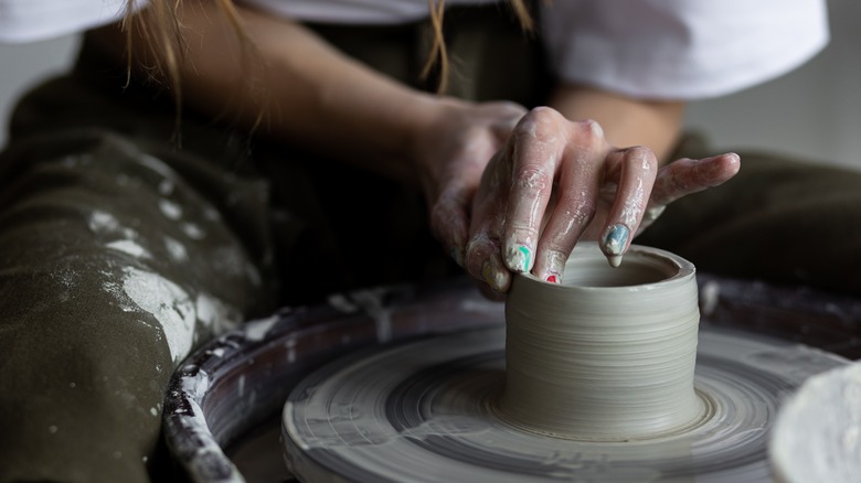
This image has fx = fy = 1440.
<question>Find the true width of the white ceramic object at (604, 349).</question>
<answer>approx. 9.2 cm</answer>
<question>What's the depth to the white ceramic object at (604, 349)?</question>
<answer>approx. 67.7 cm</answer>
